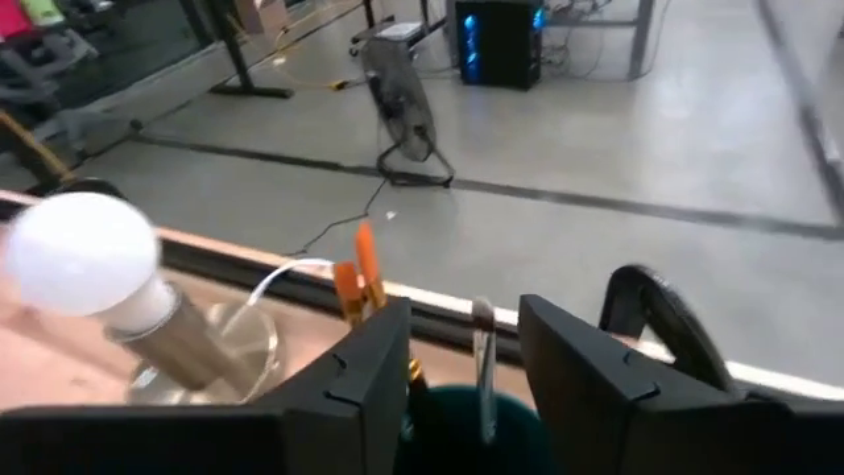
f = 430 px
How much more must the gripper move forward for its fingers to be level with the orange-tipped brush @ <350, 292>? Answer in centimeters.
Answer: About 2.1 cm, forward only.
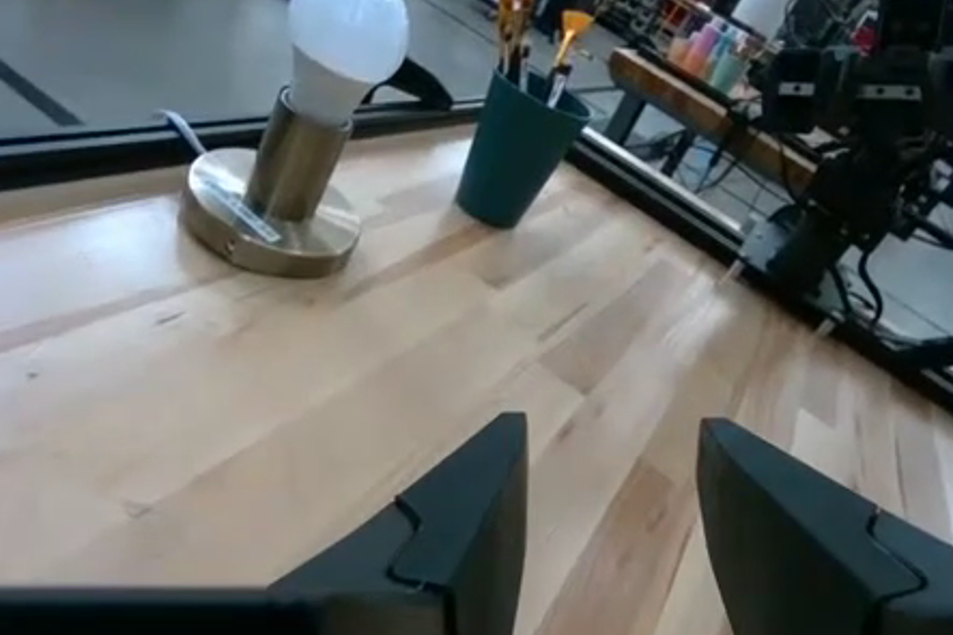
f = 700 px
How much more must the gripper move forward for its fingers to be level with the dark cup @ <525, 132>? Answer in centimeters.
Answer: About 42.3 cm, forward only.
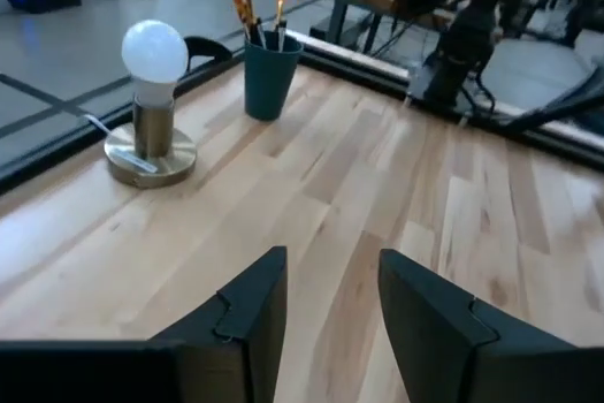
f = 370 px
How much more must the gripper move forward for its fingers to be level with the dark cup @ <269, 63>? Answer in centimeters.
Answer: About 42.2 cm, forward only.
